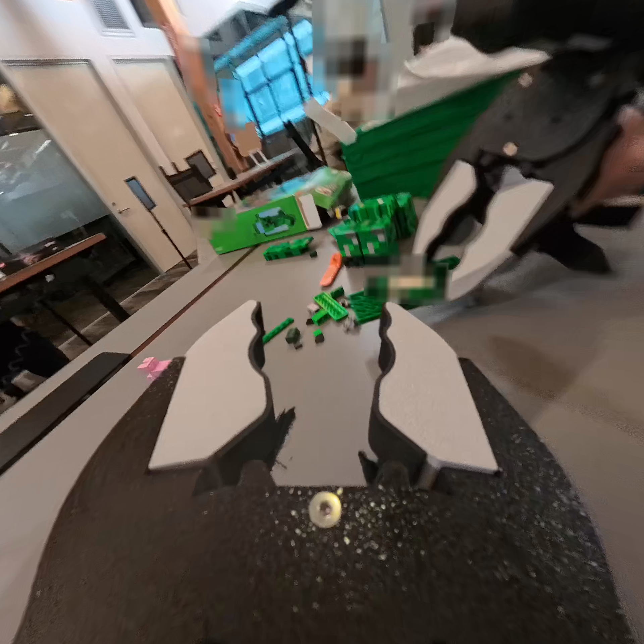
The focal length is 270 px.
Is pixel [437, 362] or pixel [335, 463] the nearer one?
[a] pixel [335, 463]
[b] pixel [437, 362]
Answer: b
Nearer to camera: pixel [113, 3], or pixel [134, 631]?
[a] pixel [113, 3]
[b] pixel [134, 631]
Answer: b
How big is the depth gap between pixel [294, 363] and pixel [523, 247]?
[a] 5.4 centimeters
[b] 18.0 centimeters
[c] 8.1 centimeters
[d] 12.1 centimeters
Answer: c
Estimate the distance from the camera to pixel [440, 69].
[a] 23.6 centimeters
[b] 16.3 centimeters
[c] 11.2 centimeters
[d] 34.2 centimeters
Answer: d
Between pixel [523, 247] and pixel [294, 363], what's the distance?
[a] 32.9 centimeters
[b] 6.7 centimeters
[c] 19.3 centimeters
[d] 11.4 centimeters
Answer: c
